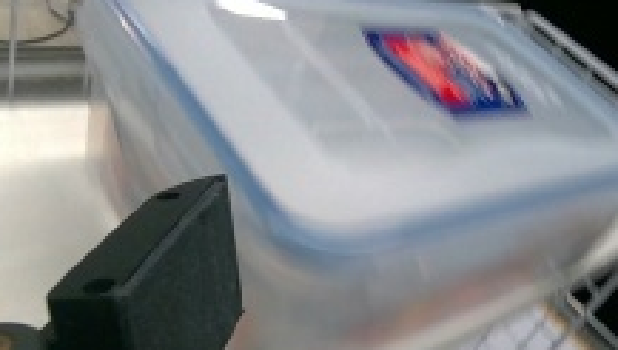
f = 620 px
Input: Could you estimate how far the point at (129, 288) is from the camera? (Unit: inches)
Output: 3.0
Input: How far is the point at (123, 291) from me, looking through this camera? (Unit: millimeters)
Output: 75
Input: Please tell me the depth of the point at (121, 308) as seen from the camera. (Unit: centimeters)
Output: 7.5
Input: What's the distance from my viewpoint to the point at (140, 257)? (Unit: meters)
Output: 0.083
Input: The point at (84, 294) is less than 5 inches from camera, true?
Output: yep
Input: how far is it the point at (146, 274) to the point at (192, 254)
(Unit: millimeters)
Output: 15
